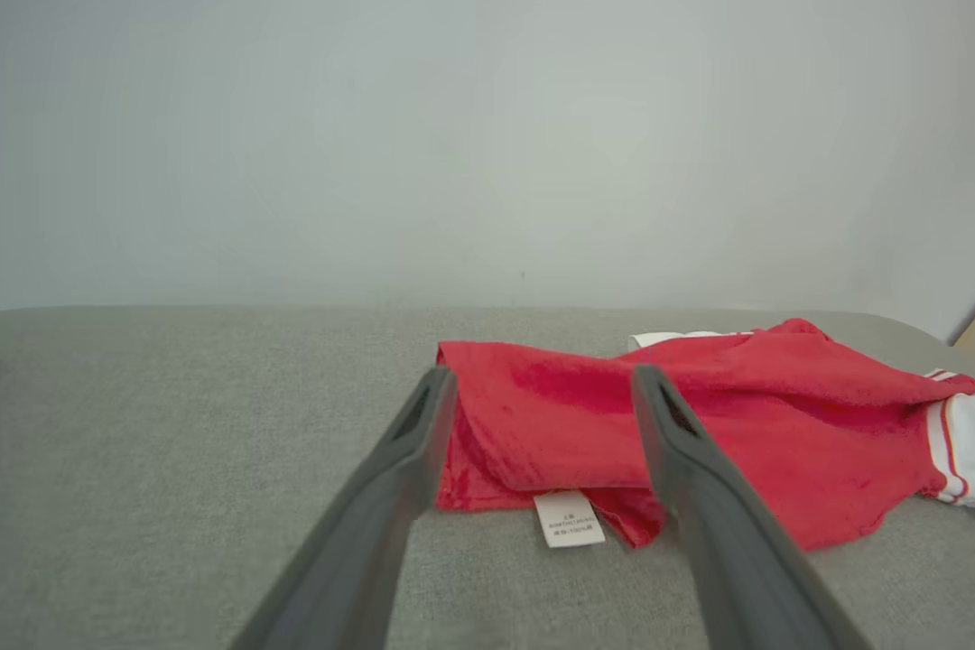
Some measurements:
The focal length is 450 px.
The camera sees the label at a depth of 0.20 m.
The real width of the label is roughly 0.03 m.
